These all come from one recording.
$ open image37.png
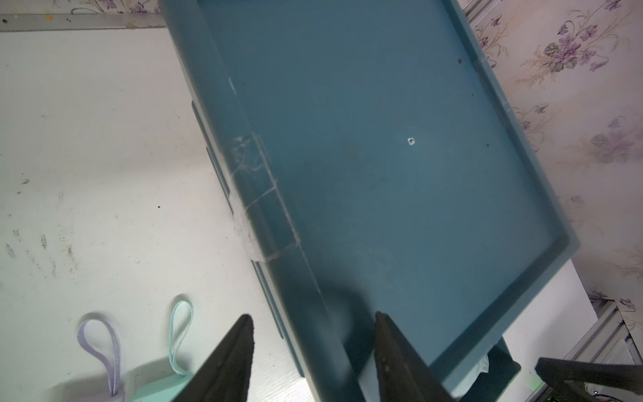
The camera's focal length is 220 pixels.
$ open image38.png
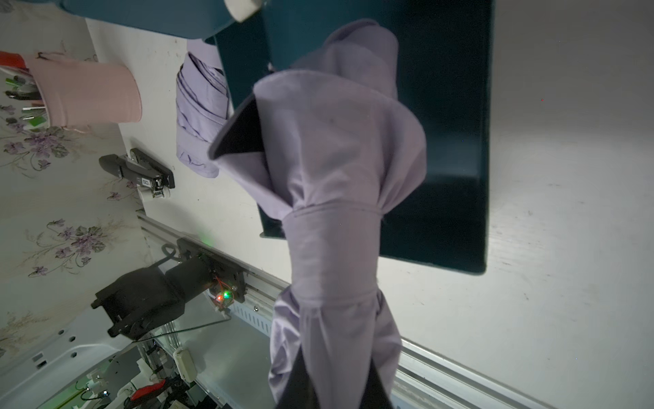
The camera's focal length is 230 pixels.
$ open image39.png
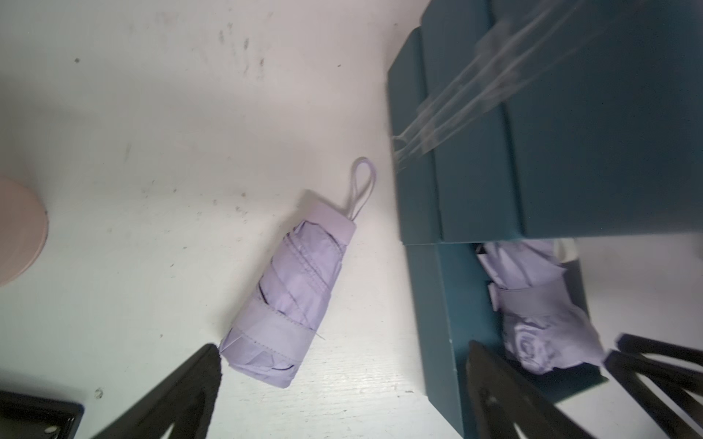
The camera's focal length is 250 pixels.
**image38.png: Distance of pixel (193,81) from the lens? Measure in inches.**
The camera's distance to pixel (193,81) comes out to 10.2 in.

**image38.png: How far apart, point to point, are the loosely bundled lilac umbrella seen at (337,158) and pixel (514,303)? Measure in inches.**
Pixel (514,303) lies at a distance from the loosely bundled lilac umbrella seen at (337,158) of about 7.9 in.

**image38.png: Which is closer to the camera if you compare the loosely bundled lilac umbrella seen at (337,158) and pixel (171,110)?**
Looking at the loosely bundled lilac umbrella seen at (337,158) and pixel (171,110), the camera sits closer to the loosely bundled lilac umbrella seen at (337,158).

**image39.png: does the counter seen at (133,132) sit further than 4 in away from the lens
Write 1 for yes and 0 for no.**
1

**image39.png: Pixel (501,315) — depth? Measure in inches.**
Relative to the camera, pixel (501,315) sits at a depth of 12.5 in.

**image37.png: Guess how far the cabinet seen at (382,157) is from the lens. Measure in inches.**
The estimated depth of the cabinet seen at (382,157) from the camera is 4.7 in.

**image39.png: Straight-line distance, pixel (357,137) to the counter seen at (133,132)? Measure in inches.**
The straight-line distance between pixel (357,137) and the counter seen at (133,132) is 9.0 in.

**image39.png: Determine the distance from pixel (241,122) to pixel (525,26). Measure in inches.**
Straight-line distance, pixel (241,122) to pixel (525,26): 9.8 in.

